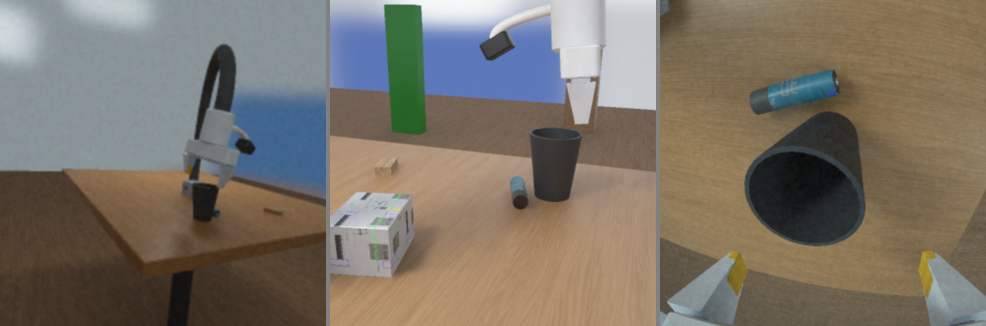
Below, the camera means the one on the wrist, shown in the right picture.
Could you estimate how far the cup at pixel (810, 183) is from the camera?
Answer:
7.4 inches
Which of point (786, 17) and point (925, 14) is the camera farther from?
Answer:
point (786, 17)
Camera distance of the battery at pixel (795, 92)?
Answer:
6.6 inches
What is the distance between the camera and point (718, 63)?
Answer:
7.5 inches
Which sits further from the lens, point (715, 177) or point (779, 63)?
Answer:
point (715, 177)
